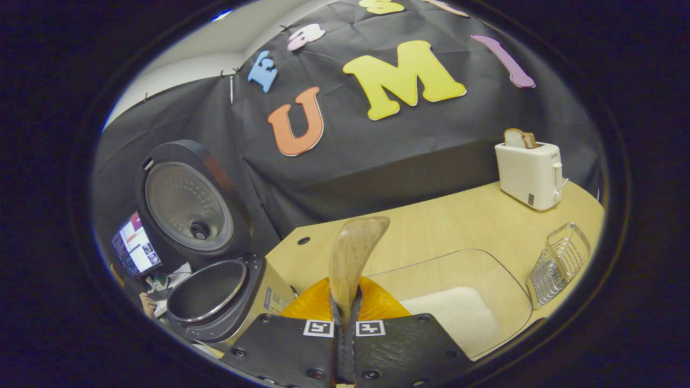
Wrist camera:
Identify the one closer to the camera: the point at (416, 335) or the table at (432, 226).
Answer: point at (416, 335)
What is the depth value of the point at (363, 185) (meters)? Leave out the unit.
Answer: 0.697
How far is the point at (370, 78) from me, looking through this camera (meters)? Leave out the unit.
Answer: 0.460
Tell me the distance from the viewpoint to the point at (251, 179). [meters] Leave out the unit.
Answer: 0.956
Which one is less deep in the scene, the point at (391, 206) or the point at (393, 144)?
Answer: point at (393, 144)
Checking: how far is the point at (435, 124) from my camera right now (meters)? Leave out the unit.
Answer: 0.465
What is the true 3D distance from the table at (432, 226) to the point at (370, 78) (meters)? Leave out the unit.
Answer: 0.591
